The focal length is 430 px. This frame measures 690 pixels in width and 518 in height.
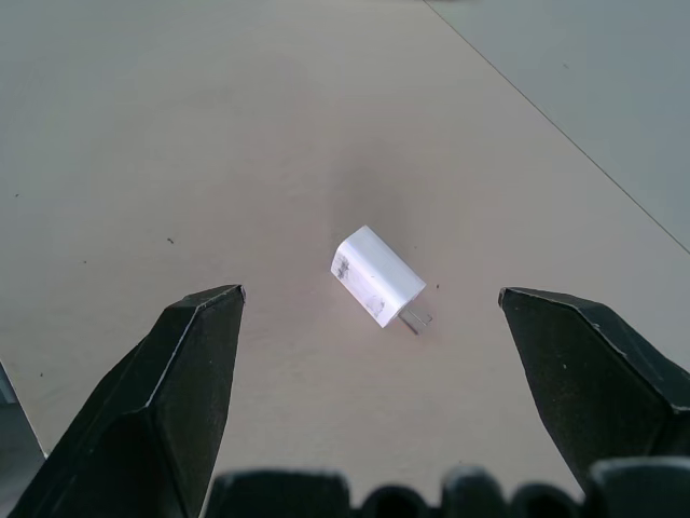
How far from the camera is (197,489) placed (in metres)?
0.069

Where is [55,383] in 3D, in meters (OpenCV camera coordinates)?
(-0.138, 0.062, 0.206)

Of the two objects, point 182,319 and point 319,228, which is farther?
point 319,228

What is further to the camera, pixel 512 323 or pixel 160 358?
pixel 512 323

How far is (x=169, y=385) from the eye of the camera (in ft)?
0.203

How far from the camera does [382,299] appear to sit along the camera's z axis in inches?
8.85

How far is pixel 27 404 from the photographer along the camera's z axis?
0.201 meters

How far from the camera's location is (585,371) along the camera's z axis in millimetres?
71

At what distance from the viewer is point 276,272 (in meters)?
0.250

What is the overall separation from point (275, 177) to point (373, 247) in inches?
3.50

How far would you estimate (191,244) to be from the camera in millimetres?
248

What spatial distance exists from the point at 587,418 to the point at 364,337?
17.4 cm

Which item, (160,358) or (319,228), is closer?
(160,358)

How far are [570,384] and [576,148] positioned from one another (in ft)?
1.132

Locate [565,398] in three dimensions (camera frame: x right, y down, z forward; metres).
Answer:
(0.042, 0.026, 0.076)

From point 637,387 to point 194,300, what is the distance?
0.249 feet

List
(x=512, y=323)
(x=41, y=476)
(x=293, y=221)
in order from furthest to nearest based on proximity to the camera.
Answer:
(x=293, y=221), (x=512, y=323), (x=41, y=476)

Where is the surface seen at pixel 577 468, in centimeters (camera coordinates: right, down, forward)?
(4.2, 3.7, 7.3)

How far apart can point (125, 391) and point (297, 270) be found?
194mm

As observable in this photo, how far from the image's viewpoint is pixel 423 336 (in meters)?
0.244

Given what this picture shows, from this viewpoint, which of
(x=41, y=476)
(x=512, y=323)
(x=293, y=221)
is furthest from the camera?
(x=293, y=221)

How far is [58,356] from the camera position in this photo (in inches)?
8.30
